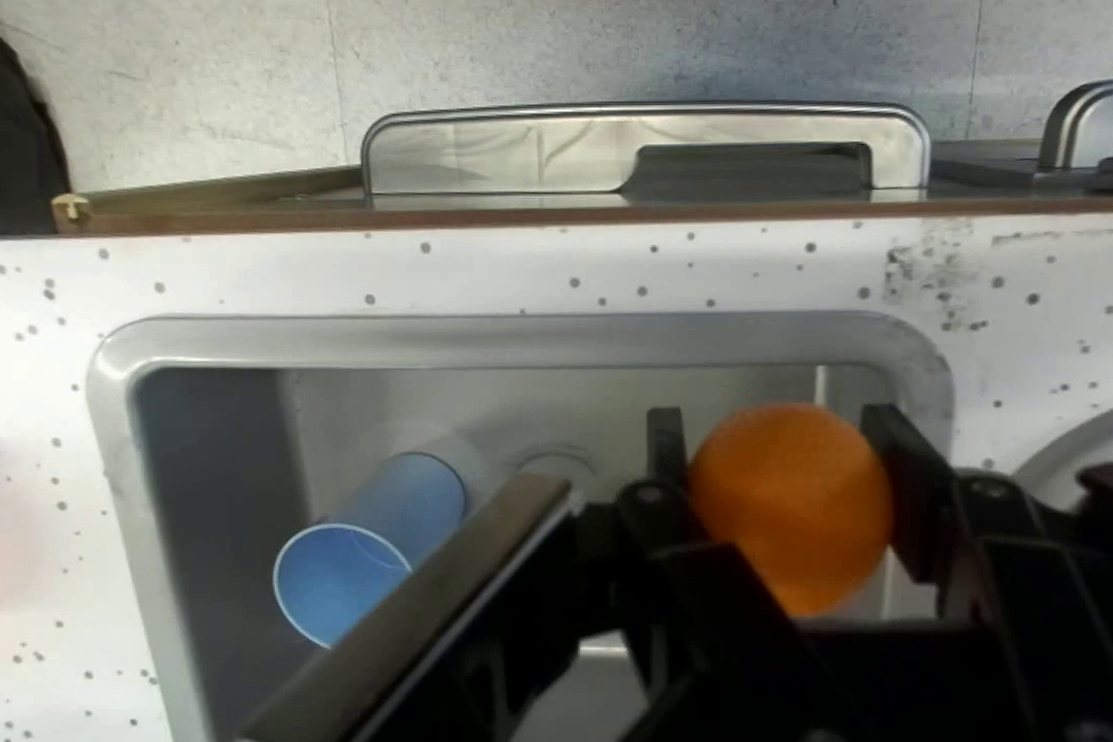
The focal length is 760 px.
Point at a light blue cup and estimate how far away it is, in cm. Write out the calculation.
Position in the image: (345, 560)
Edges: (286, 615), (449, 467)
Apparent span = √((449 − 286)² + (615 − 467)²) = 220 px
Real span ≈ 7.5 cm
Depth = focal length × real span / apparent span = 760 × 7.5 / 220 = 25.9 cm
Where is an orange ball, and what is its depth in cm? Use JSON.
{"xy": [789, 487], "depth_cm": 13.8}
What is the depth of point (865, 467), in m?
0.144
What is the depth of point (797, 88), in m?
0.706
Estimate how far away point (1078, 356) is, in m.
0.196
